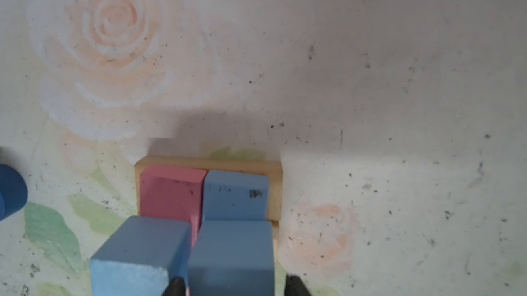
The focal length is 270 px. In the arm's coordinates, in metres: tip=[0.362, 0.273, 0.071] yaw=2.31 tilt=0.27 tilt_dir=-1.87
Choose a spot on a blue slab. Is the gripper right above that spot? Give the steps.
Blue slab: pixel (138, 260)
Where the gripper would land: (232, 292)
Gap right in the image ≈ -0.033 m
Gap up in the image ≈ 0.010 m
Image right, in the arm's axes = (cos(yaw), sin(yaw)) = (cos(2.31), sin(2.31)) = (-0.674, 0.739)
Image up, in the arm's axes = (-sin(yaw), cos(yaw)) = (-0.739, -0.674)
Move = gap right * image right + gap up * image up = -0.033 * (-0.674, 0.739) + 0.010 * (-0.739, -0.674) = (0.015, -0.031) m
New position = tip + move = (0.362, 0.273) + (0.015, -0.031) = (0.377, 0.242) m
Length of the move = sqrt(0.015^2 + (-0.031)^2) = 0.034 m
Lined up (within 0.02 m)? 0.034 >= 0.02, so no
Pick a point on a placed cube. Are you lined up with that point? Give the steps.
Placed cube: pixel (236, 193)
Where the gripper would land: (232, 292)
Gap right in the image ≈ -0.002 m
Gap up in the image ≈ 0.023 m
Image right, in the arm's axes = (cos(yaw), sin(yaw)) = (cos(2.31), sin(2.31)) = (-0.674, 0.739)
Image up, in the arm's axes = (-sin(yaw), cos(yaw)) = (-0.739, -0.674)
Move = gap right * image right + gap up * image up = -0.002 * (-0.674, 0.739) + 0.023 * (-0.739, -0.674) = (-0.016, -0.017) m
New position = tip + move = (0.362, 0.273) + (-0.016, -0.017) = (0.346, 0.256) m
Length of the move = sqrt((-0.016)^2 + (-0.017)^2) = 0.023 m
Lined up (within 0.02 m)? 0.023 >= 0.02, so no
